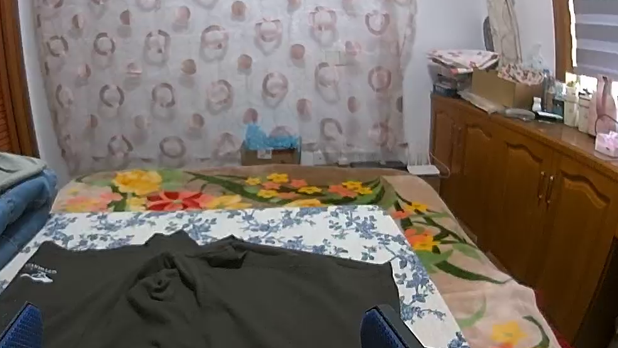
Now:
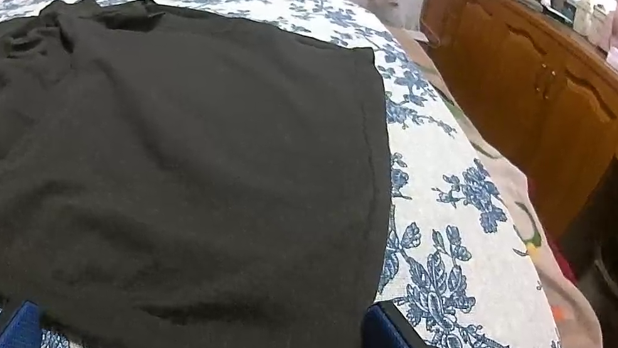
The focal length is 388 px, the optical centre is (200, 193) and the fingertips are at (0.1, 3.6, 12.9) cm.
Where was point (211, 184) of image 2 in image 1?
out of view
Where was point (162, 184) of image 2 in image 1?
out of view
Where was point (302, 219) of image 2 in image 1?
out of view
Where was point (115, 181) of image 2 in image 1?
out of view
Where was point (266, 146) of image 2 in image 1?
out of view
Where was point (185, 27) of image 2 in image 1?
[263, 263]
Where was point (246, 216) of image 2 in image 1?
out of view
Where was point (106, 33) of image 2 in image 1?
[211, 272]
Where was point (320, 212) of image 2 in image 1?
out of view
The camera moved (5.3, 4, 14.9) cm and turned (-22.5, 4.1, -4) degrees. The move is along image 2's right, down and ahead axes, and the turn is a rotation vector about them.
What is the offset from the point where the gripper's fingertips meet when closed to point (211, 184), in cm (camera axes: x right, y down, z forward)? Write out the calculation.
In image 1: out of view, so can't triangulate
Depth: about 15.4 cm
Right of the camera = (x - centre x) * depth / focal length = (211 - 200) * 15.4 / 388 = 0.4 cm
Down from the camera = (y - centre y) * depth / focal length = (184 - 193) * 15.4 / 388 = -0.4 cm
From the fingertips = (right, down, depth) - fingertips = (0.4, -0.4, 15.4) - (0.1, 3.6, 12.9) = (0.3, -4.0, 2.5) cm
If I closed now, would that point be between the fingertips? no
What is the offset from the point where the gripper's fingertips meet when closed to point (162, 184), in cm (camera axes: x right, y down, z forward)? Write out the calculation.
In image 1: out of view, so can't triangulate
Depth: about 15.4 cm
Right of the camera = (x - centre x) * depth / focal length = (162 - 200) * 15.4 / 388 = -1.5 cm
Down from the camera = (y - centre y) * depth / focal length = (184 - 193) * 15.4 / 388 = -0.4 cm
From the fingertips = (right, down, depth) - fingertips = (-1.5, -0.4, 15.4) - (0.1, 3.6, 12.9) = (-1.6, -4.0, 2.5) cm
If I closed now, would that point be between the fingertips? no
